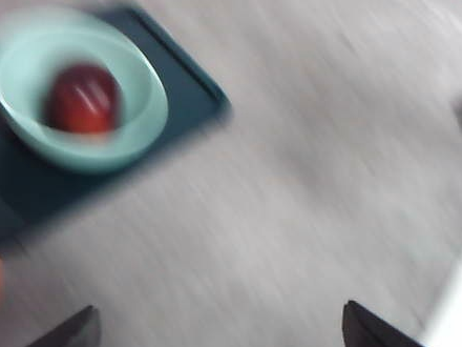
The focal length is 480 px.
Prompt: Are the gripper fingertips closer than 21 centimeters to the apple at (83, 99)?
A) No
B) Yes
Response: A

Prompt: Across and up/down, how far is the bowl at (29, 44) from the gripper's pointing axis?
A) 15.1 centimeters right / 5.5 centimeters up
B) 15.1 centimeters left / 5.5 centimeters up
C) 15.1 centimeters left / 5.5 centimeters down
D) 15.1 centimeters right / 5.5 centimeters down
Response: B

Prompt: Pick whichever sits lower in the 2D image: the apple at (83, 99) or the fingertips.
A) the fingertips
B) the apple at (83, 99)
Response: A

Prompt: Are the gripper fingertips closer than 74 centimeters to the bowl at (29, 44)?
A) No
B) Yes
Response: B

